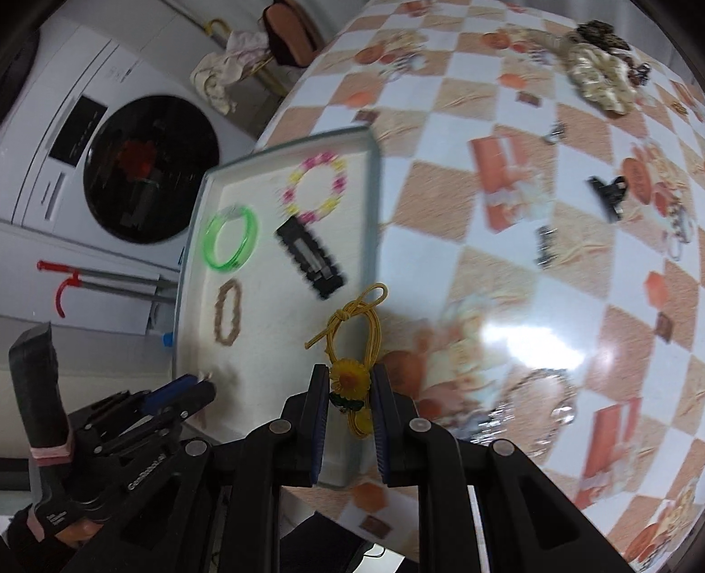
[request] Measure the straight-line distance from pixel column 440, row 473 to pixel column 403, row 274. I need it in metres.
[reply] 0.168 metres
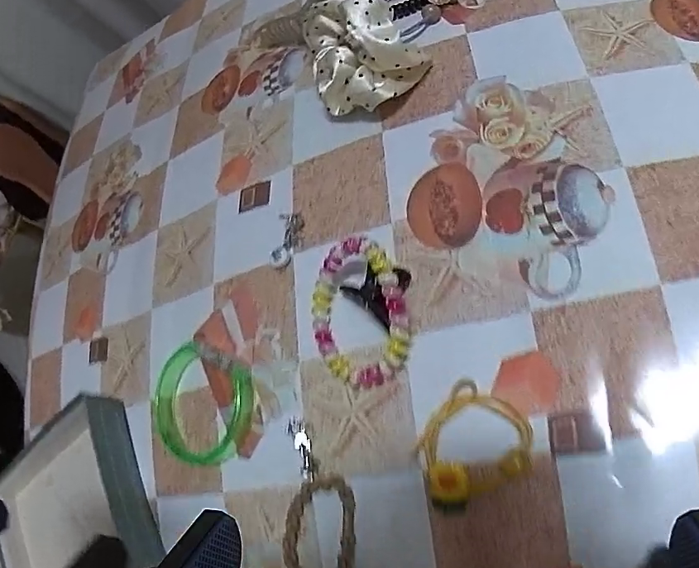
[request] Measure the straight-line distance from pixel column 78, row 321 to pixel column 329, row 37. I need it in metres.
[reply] 0.299 metres
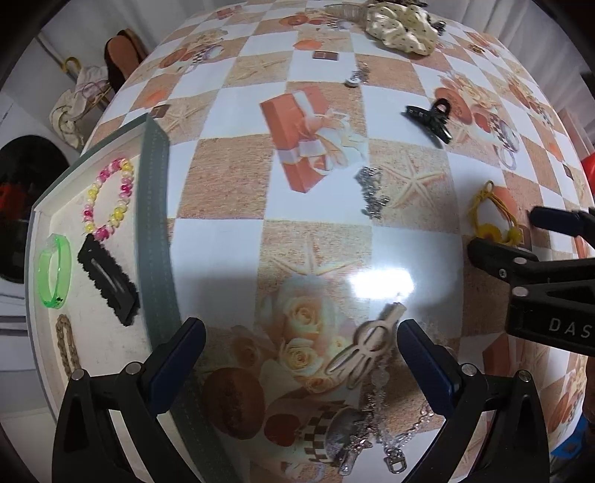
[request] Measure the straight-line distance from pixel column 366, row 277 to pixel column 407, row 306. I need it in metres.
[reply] 0.030 metres
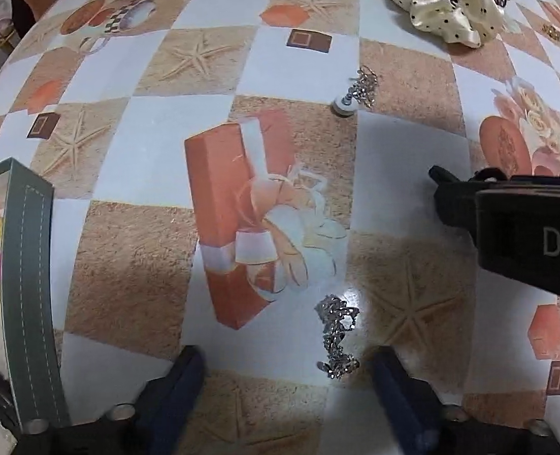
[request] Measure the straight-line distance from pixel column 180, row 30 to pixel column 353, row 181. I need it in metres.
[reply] 0.156 metres
